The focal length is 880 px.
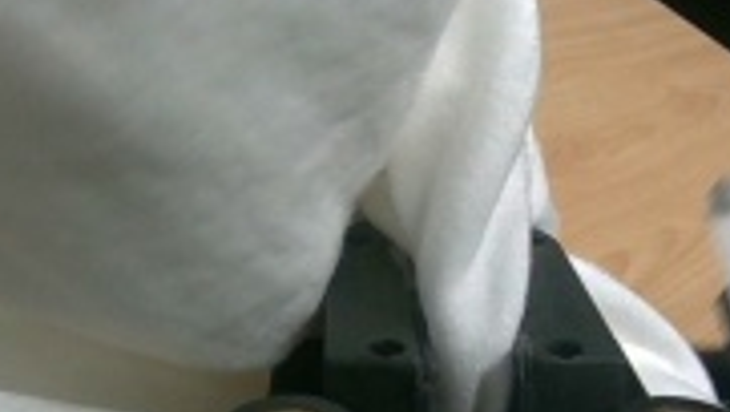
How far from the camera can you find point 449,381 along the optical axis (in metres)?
0.09

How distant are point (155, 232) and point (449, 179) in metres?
0.03

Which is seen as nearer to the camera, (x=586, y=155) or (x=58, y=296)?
(x=58, y=296)

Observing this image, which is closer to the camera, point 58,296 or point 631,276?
point 58,296

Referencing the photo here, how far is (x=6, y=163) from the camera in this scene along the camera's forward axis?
4.01 inches

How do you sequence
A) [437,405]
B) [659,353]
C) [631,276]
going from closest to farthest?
1. [437,405]
2. [659,353]
3. [631,276]

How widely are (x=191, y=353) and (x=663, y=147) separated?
370 mm

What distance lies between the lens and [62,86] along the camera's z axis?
0.317ft

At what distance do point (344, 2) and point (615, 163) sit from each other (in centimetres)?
33.6

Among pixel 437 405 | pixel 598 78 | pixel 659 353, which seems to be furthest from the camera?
pixel 598 78

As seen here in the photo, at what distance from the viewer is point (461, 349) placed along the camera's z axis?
0.09 m

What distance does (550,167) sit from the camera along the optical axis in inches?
15.61

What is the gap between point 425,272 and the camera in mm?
92

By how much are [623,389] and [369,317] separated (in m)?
0.03

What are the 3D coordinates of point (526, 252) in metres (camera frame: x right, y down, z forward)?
(0.017, 0.005, 0.095)

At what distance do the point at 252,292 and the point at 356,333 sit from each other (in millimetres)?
21

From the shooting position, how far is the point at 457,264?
9.0 cm

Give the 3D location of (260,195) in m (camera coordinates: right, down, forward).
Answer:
(-0.012, -0.001, 0.099)

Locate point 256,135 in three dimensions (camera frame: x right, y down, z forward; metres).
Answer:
(-0.012, -0.008, 0.098)

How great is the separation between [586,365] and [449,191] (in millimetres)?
25

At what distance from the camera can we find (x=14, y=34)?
9.6cm

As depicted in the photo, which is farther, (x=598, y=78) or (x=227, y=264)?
(x=598, y=78)

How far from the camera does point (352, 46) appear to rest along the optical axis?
0.10 metres
